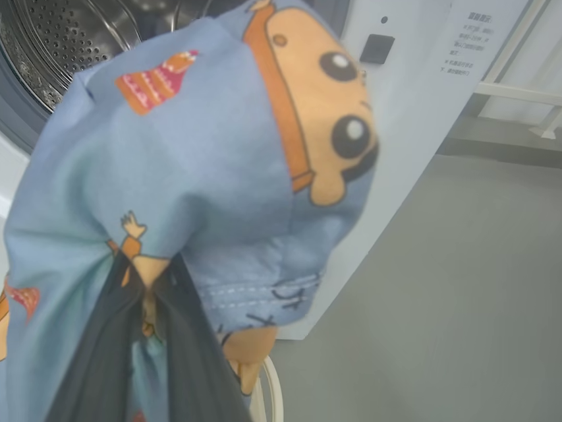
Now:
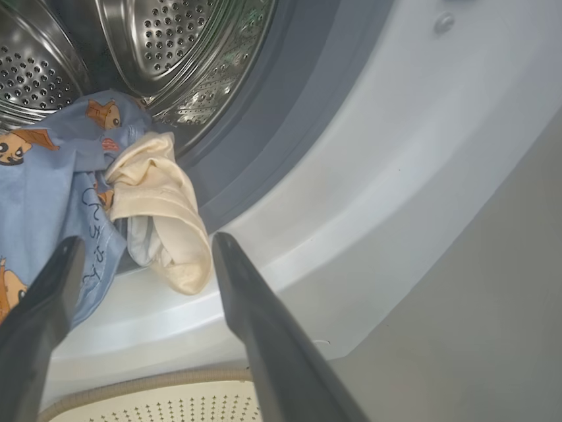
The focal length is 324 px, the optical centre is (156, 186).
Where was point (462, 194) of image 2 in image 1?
[379, 188]
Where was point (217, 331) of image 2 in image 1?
hidden
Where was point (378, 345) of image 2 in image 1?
[330, 340]
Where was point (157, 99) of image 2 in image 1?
hidden
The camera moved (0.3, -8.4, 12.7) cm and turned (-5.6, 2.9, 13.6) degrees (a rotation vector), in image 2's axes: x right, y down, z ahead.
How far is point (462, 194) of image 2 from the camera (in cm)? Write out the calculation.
In image 1: (379, 188)
Lens distortion: too large to triangulate
Estimated depth ~ 19.6 cm
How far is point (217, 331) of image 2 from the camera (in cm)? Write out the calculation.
In image 1: hidden, so can't triangulate
Estimated depth ~ 26.5 cm
